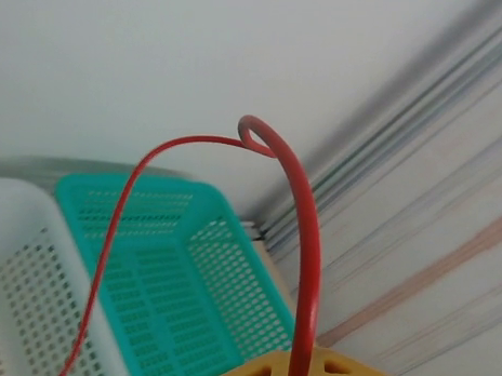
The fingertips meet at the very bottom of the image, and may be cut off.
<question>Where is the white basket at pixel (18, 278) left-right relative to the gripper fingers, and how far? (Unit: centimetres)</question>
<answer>27.8 cm to the left.</answer>
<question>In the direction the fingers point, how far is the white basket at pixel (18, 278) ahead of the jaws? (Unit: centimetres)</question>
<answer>27.8 cm.</answer>
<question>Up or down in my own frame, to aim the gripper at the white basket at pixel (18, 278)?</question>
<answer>Down.</answer>
